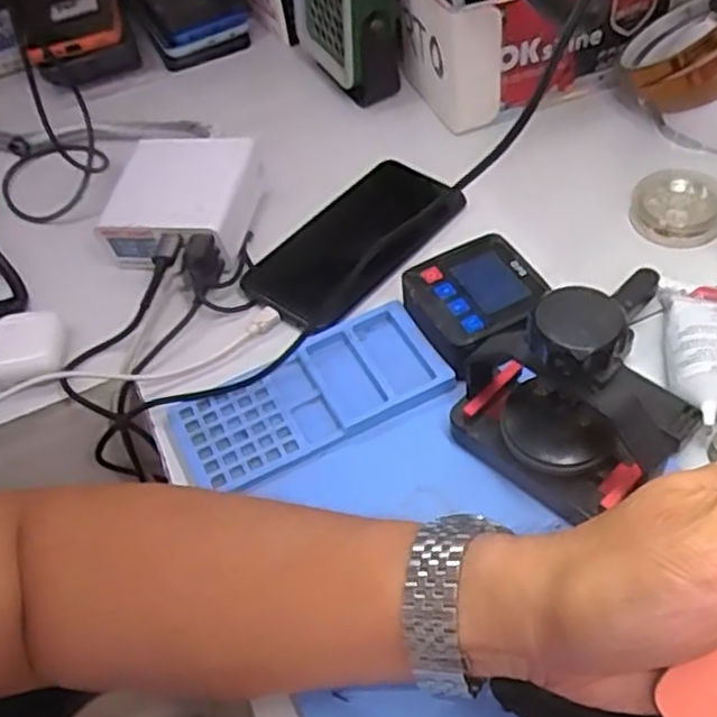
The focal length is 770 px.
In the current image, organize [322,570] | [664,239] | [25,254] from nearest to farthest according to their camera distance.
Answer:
[322,570]
[664,239]
[25,254]

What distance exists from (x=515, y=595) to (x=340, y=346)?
23.8 cm

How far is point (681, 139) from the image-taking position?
562 mm

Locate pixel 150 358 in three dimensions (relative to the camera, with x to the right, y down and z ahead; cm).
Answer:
(-12.7, 0.1, 48.5)

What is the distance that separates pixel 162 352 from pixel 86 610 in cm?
20.1

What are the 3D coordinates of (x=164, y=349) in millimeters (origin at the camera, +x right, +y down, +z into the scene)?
(-119, -4, 487)

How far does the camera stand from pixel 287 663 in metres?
0.29

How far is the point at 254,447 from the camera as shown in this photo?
41.9cm

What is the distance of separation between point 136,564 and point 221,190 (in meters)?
0.28

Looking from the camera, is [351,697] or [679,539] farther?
[351,697]

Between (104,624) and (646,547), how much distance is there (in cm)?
21.8

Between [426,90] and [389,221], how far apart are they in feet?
0.41

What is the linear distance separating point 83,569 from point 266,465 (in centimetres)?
12.1

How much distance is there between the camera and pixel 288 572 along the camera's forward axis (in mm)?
289

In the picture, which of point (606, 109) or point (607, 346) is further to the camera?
point (606, 109)

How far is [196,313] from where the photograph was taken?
0.50m

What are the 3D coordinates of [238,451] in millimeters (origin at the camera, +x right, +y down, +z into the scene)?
(-65, 51, 419)

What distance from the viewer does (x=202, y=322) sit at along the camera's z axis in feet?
1.63

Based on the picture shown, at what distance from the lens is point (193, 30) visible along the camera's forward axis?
707mm

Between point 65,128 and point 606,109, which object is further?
point 65,128

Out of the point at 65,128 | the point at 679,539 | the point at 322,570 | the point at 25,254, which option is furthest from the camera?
the point at 65,128

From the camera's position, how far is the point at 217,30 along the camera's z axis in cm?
71.4

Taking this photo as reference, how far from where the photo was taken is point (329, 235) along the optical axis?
0.55 meters
